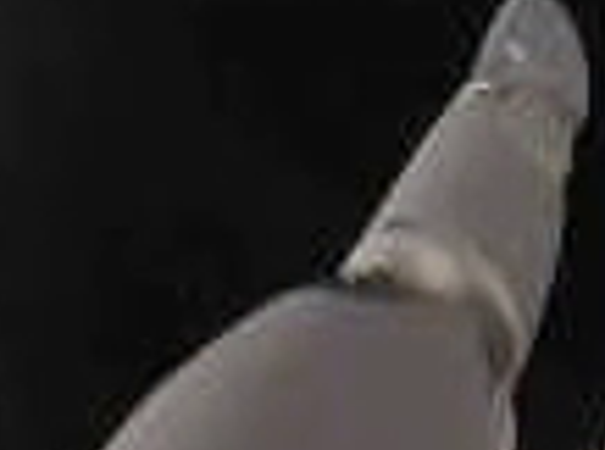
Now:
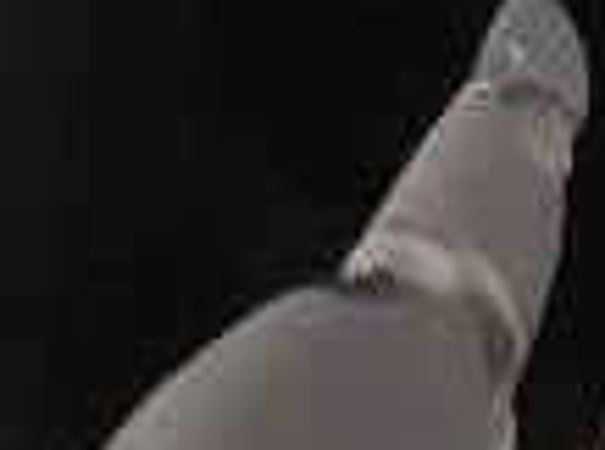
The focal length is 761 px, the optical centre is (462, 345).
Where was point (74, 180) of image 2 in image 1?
[113, 190]
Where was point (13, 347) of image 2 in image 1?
[53, 356]
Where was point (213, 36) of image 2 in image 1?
[252, 45]
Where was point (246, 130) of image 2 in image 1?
[288, 139]
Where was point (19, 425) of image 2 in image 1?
[59, 434]
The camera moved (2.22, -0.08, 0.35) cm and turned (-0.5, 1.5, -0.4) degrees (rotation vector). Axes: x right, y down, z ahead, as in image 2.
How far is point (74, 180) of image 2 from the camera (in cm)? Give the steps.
Match in image 1: (113, 190)
Lens distortion: too large to triangulate
Depth by eye: about 78.2 cm
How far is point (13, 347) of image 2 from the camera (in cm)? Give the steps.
Match in image 1: (53, 356)
Lens distortion: too large to triangulate
Depth by eye: about 74.6 cm
